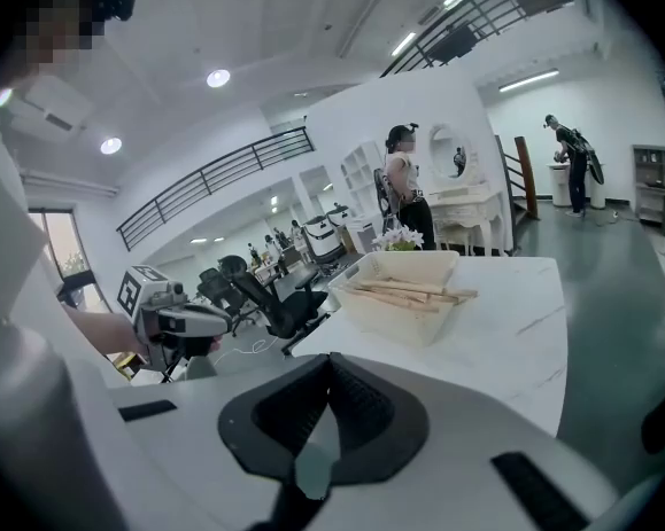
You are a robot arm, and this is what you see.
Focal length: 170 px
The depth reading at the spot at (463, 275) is 0.53 metres.
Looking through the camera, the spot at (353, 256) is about 3.71 metres away.
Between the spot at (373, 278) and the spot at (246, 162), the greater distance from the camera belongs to the spot at (246, 162).
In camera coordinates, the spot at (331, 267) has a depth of 3.40 metres.
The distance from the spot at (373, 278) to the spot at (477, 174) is 1.77 metres.
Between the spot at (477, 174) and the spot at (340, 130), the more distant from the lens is the spot at (340, 130).
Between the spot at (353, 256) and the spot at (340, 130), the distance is 2.60 metres.
